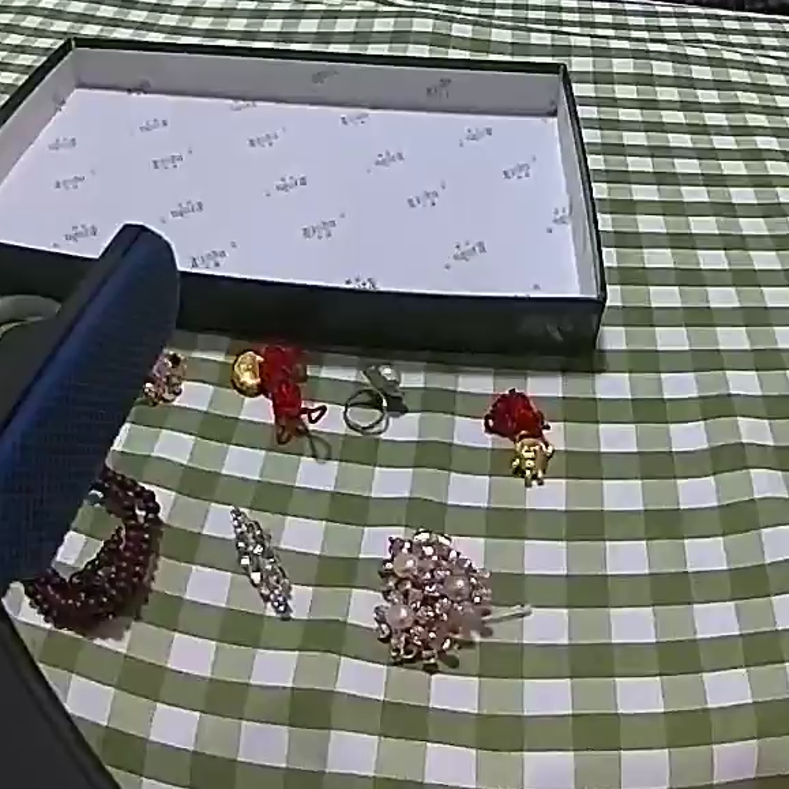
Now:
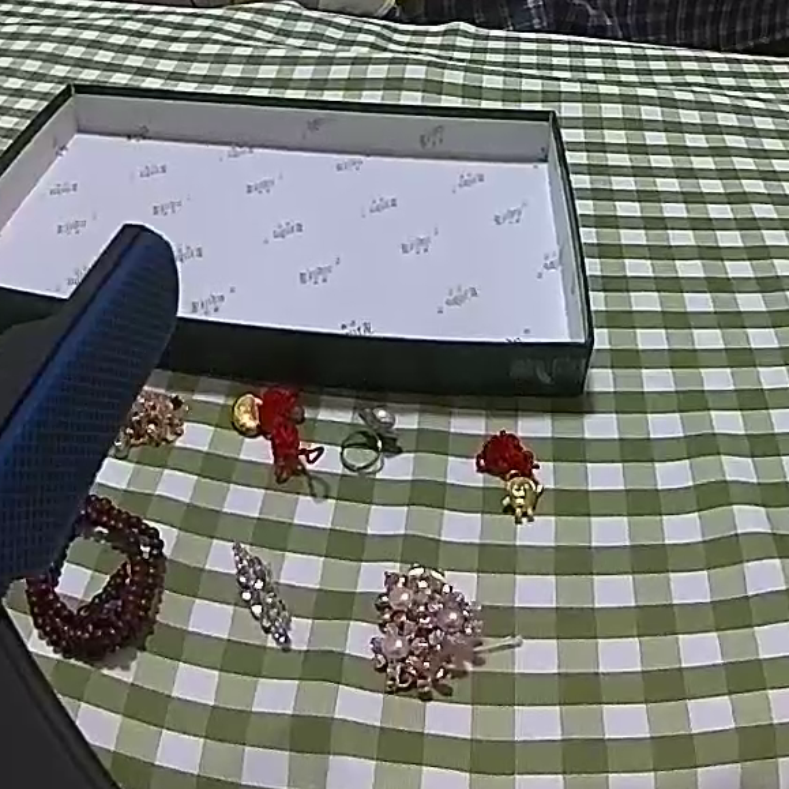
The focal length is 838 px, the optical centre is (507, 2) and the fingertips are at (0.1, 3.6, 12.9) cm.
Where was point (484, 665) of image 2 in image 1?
[492, 635]
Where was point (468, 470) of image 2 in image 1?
[476, 431]
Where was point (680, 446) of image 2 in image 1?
[695, 406]
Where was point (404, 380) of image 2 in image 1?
[410, 337]
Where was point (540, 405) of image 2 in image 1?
[550, 363]
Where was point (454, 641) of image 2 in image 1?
[461, 610]
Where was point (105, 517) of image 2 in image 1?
[100, 480]
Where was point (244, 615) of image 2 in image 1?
[243, 583]
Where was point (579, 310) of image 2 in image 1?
[591, 265]
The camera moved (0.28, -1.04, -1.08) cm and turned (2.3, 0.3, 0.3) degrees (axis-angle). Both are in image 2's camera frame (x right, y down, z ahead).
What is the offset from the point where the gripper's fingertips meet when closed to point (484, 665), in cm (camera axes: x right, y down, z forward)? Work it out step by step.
In image 1: (492, 635)
Lens distortion: too large to triangulate
Estimated depth ≈ 21.6 cm
Right of the camera ≈ -0.8 cm
Down from the camera ≈ 22.3 cm
Offset = (right, down, depth) - fingertips = (-0.8, 22.3, 21.6) - (0.1, 3.6, 12.9) = (-0.9, 18.7, 8.7) cm
Between the fingers? no
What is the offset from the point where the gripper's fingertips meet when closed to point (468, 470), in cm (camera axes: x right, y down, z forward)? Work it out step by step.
In image 1: (476, 431)
Lens distortion: too large to triangulate
Estimated depth ≈ 30.3 cm
Right of the camera ≈ -1.6 cm
Down from the camera ≈ 19.1 cm
Offset = (right, down, depth) - fingertips = (-1.6, 19.1, 30.3) - (0.1, 3.6, 12.9) = (-1.7, 15.5, 17.4) cm
Between the fingers? no
